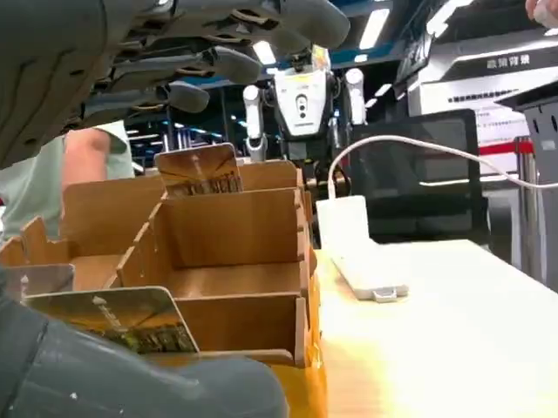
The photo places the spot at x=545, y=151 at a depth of 1.23 m.
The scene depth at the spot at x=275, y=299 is 0.16 m.
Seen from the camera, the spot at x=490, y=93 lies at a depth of 5.46 m.
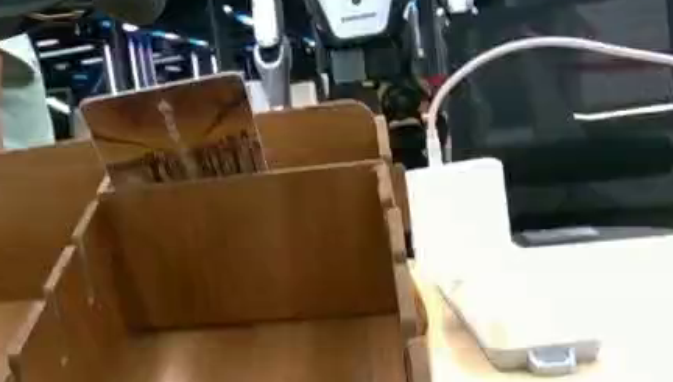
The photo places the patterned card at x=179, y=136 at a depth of 0.21 m.
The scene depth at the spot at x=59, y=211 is 0.25 m.
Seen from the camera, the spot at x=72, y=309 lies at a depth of 0.19 m.
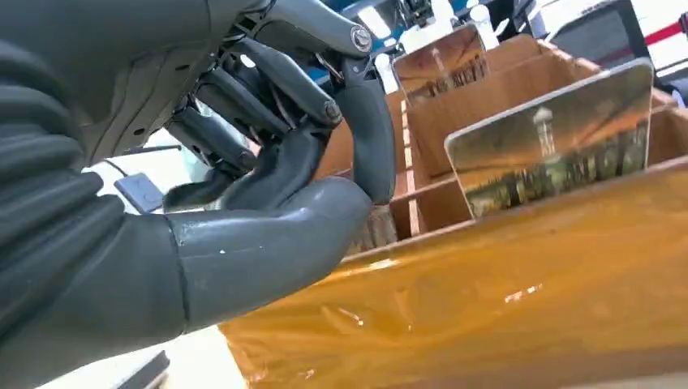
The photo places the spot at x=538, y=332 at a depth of 0.12 m.
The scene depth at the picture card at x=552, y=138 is 0.10 m.
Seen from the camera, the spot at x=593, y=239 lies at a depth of 0.11 m.
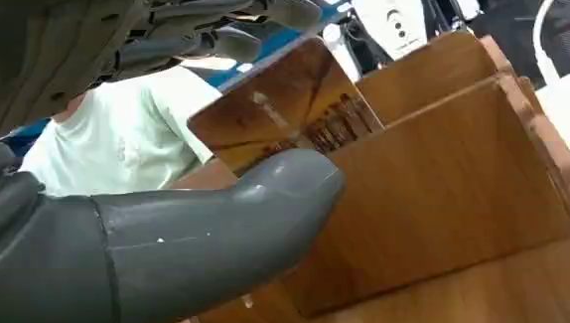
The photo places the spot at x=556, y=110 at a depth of 0.26 m.
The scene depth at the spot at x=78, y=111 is 0.96 m.
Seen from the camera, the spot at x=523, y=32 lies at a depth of 1.30 m.
